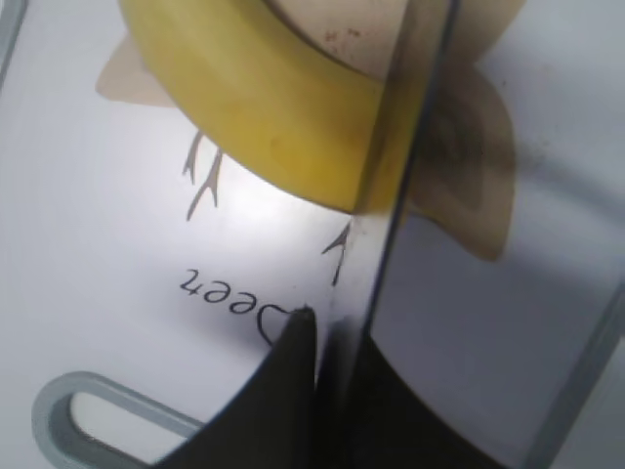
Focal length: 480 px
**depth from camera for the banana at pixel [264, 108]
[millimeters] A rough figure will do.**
About 121 millimetres.

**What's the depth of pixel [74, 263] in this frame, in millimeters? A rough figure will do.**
About 161 millimetres.

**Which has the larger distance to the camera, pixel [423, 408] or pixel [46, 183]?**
Pixel [46, 183].

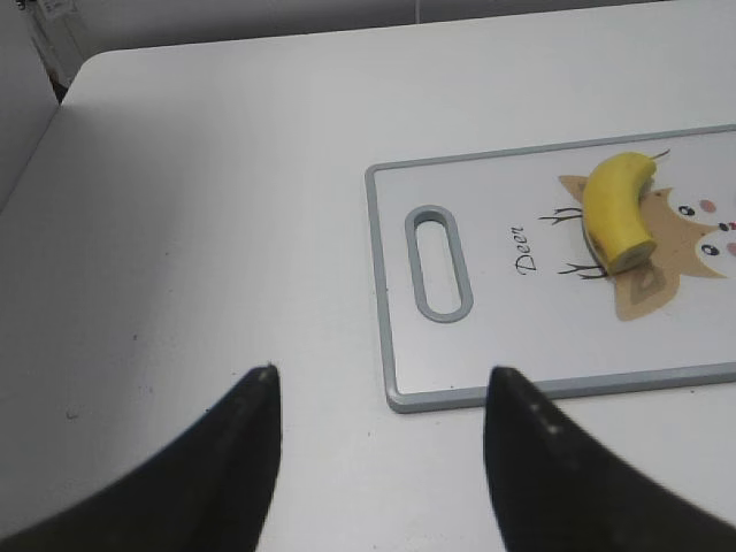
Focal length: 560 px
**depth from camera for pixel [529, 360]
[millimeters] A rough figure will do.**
About 352 millimetres.

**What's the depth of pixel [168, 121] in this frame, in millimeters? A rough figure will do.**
About 542 millimetres.

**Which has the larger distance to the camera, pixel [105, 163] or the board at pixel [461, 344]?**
Pixel [105, 163].

